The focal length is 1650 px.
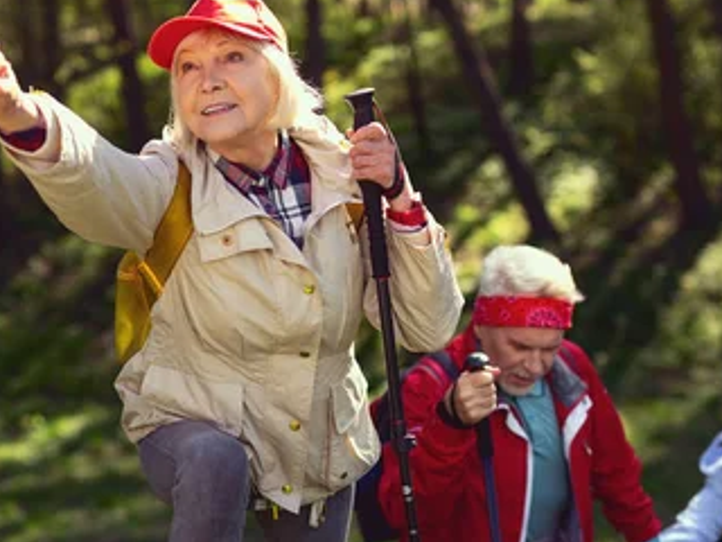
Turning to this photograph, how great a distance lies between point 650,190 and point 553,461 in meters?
13.8

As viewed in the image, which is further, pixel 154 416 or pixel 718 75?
pixel 718 75

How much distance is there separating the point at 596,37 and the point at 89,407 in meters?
10.7

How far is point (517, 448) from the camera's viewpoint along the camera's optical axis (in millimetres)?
5409

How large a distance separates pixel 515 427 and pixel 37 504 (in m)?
8.53

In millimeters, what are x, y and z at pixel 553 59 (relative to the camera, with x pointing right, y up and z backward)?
(2879, 3149, -24829)

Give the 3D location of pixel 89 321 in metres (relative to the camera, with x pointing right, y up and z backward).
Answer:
(-3.04, -0.57, -18.34)

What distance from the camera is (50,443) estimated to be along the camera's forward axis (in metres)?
15.1

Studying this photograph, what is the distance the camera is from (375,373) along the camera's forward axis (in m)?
15.4

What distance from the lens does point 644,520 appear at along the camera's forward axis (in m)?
5.69

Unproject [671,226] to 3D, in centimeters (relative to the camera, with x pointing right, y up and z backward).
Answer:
(336, 47, -1801)

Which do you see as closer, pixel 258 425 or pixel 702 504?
pixel 258 425

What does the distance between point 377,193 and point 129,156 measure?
70 cm

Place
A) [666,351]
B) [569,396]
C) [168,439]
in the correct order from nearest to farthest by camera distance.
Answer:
[168,439], [569,396], [666,351]

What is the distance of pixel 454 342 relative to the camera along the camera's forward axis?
217 inches

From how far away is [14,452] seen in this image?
14.9 metres

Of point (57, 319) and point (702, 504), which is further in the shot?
point (57, 319)

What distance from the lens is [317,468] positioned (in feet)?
14.8

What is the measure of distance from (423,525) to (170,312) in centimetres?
145

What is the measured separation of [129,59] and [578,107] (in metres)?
5.86

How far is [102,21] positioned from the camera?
26911mm

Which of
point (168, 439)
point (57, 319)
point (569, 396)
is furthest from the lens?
point (57, 319)

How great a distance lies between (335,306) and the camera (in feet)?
14.6
